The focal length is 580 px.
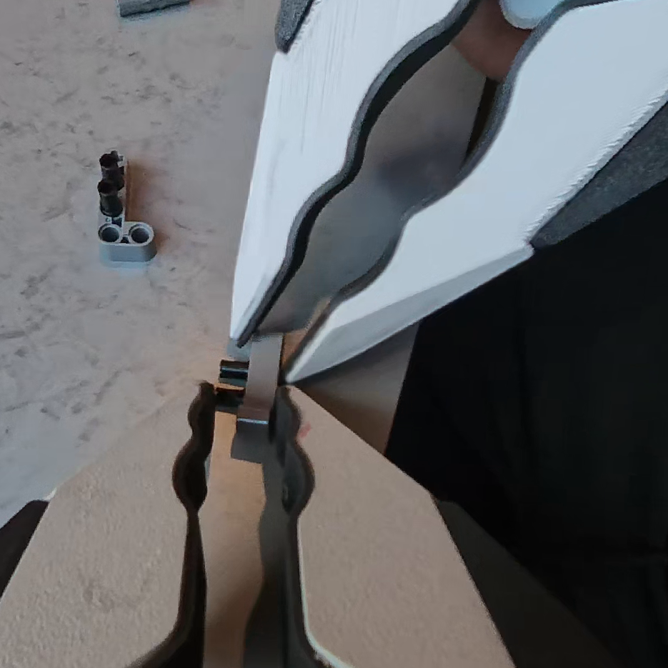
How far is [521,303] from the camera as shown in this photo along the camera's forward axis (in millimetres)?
313

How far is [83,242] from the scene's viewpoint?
0.535ft

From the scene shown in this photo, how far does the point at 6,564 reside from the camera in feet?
0.233

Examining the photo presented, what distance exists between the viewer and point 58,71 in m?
0.186

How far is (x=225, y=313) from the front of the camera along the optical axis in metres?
0.163

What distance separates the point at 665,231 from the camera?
0.312 metres

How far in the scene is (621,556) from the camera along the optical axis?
264mm
